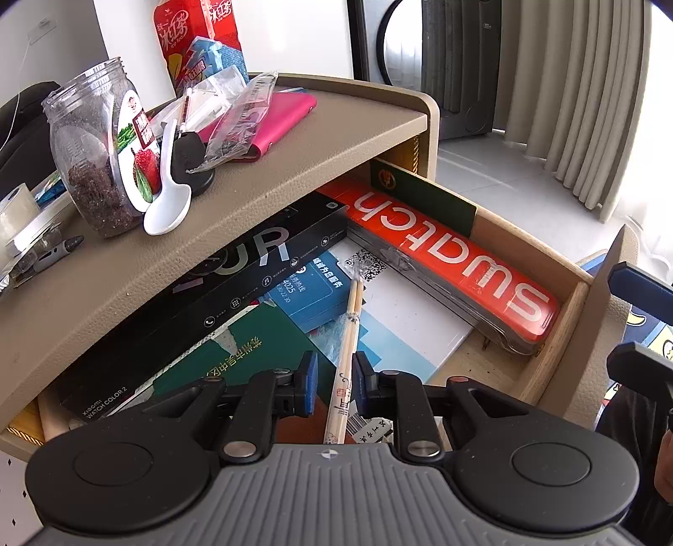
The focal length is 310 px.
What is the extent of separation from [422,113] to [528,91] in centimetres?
109.3

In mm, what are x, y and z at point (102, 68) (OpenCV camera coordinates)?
(-132, -122, 111)

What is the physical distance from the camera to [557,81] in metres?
0.718

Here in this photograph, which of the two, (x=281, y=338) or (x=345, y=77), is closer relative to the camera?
(x=281, y=338)

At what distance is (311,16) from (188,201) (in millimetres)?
878

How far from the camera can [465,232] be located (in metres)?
0.251

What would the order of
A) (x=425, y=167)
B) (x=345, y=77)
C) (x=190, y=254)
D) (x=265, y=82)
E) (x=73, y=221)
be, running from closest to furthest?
(x=190, y=254), (x=73, y=221), (x=265, y=82), (x=425, y=167), (x=345, y=77)

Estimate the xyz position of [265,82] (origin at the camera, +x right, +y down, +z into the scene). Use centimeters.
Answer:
(-6.2, -18.6, 24.5)

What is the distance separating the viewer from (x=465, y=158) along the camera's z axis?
1.036 m

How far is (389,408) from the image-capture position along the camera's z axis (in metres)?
0.096

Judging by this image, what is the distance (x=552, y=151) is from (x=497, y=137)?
1.010ft

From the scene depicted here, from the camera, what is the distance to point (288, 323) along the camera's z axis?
0.216 m

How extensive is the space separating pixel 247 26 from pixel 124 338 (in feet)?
2.924

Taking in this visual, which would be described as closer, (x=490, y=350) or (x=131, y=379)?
(x=131, y=379)

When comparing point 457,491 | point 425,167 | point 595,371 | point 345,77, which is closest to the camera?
point 457,491

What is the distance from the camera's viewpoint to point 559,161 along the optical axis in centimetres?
88.5

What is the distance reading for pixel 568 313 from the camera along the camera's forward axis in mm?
168

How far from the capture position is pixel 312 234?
25.5 centimetres

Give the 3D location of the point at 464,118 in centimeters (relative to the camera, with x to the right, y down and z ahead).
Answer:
(52.0, -64.3, 103.6)

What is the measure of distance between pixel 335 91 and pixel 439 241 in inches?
7.77

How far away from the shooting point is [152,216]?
0.163 m

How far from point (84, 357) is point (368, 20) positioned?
1003mm

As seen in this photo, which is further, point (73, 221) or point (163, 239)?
point (73, 221)
